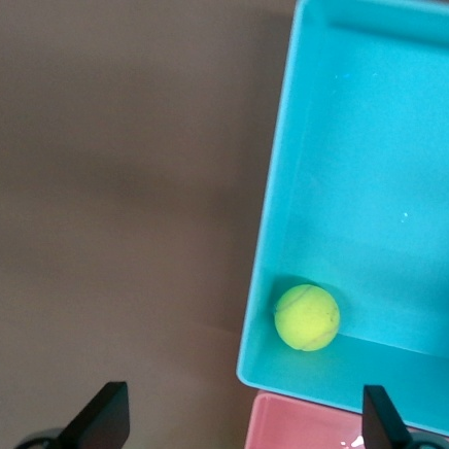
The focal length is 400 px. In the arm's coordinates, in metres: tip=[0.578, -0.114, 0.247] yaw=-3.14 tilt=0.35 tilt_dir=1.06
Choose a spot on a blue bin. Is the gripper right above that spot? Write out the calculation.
Blue bin: at (434, 191)
Spot straight below the gripper: (306, 207)
Offset right in the image ≈ 0.114 m
Offset up in the image ≈ 0.021 m
Image right, in the arm's axes = (cos(yaw), sin(yaw)) = (cos(-3.14), sin(-3.14)) = (-1.000, -0.002)
Image up, in the arm's axes = (-sin(yaw), cos(yaw)) = (0.002, -1.000)
Move = offset right · image right + offset up · image up = 0.114 · (-1.000, -0.002) + 0.021 · (0.002, -1.000) = (-0.114, -0.021) m
Goal = tip + move = (0.578, -0.114) + (-0.114, -0.021) = (0.464, -0.135) m
Distance to move = √((-0.114)² + (-0.021)²) = 0.116 m
Lined up (within 0.02 m)? 0.116 ≥ 0.02, so no
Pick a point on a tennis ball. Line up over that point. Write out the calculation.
Tennis ball: at (306, 311)
Spot straight below the gripper: (306, 207)
Offset right in the image ≈ 0.007 m
Offset up in the image ≈ -0.084 m
Image right, in the arm's axes = (cos(yaw), sin(yaw)) = (cos(-3.14), sin(-3.14)) = (-1.000, -0.002)
Image up, in the arm's axes = (-sin(yaw), cos(yaw)) = (0.002, -1.000)
Move = offset right · image right + offset up · image up = 0.007 · (-1.000, -0.002) + (-0.084) · (0.002, -1.000) = (-0.007, 0.084) m
Goal = tip + move = (0.578, -0.114) + (-0.007, 0.084) = (0.571, -0.030) m
Distance to move = √((-0.007)² + 0.084²) = 0.084 m
Already lined up (within 0.02 m)? 0.084 ≥ 0.02, so no
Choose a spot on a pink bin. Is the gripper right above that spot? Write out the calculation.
Pink bin: at (304, 445)
Spot straight below the gripper: (306, 207)
Offset right in the image ≈ 0.004 m
Offset up in the image ≈ -0.326 m
Image right, in the arm's axes = (cos(yaw), sin(yaw)) = (cos(-3.14), sin(-3.14)) = (-1.000, -0.002)
Image up, in the arm's axes = (-sin(yaw), cos(yaw)) = (0.002, -1.000)
Move = offset right · image right + offset up · image up = 0.004 · (-1.000, -0.002) + (-0.326) · (0.002, -1.000) = (-0.005, 0.326) m
Goal = tip + move = (0.578, -0.114) + (-0.005, 0.326) = (0.573, 0.212) m
Distance to move = √((-0.005)² + 0.326²) = 0.326 m
Lined up (within 0.02 m)? 0.326 ≥ 0.02, so no
